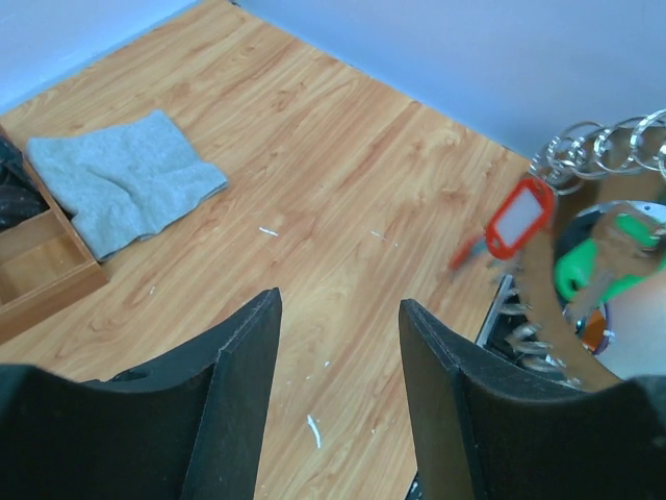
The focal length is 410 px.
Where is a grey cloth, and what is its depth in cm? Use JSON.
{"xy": [126, 179], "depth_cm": 50.2}
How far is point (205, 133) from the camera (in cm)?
60.1
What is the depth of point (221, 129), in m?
0.611
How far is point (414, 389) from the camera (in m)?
0.114
